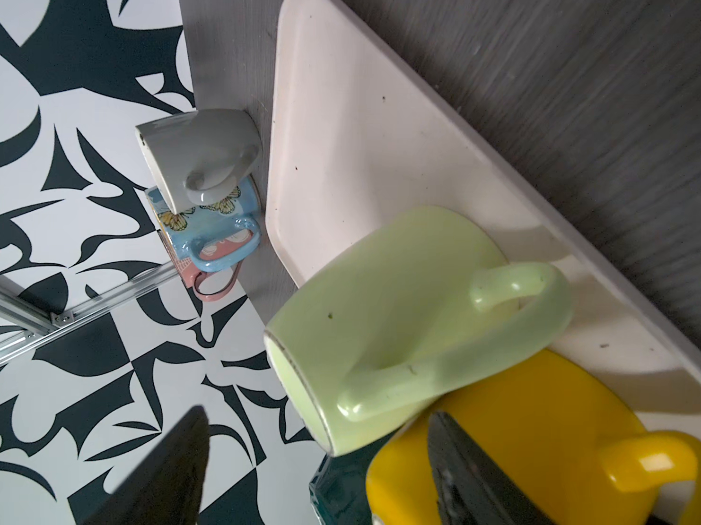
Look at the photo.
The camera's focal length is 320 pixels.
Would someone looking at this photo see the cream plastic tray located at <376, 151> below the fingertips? No.
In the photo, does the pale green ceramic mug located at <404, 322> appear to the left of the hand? No
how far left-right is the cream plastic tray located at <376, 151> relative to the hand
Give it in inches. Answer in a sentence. The TCP must translate sideways to align with the cream plastic tray located at <376, 151>, by 1.2in to the right.
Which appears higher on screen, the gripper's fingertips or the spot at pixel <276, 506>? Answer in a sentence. In the picture, the gripper's fingertips appear higher than the spot at pixel <276, 506>.
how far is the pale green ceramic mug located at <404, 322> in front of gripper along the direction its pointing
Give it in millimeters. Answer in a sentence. The fingertips would draw even with the pale green ceramic mug located at <404, 322> after a forward move of 35mm.
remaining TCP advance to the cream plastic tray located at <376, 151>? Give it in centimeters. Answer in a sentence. Measured along the approach axis, the fingertips are short of the cream plastic tray located at <376, 151> by 12.8cm.
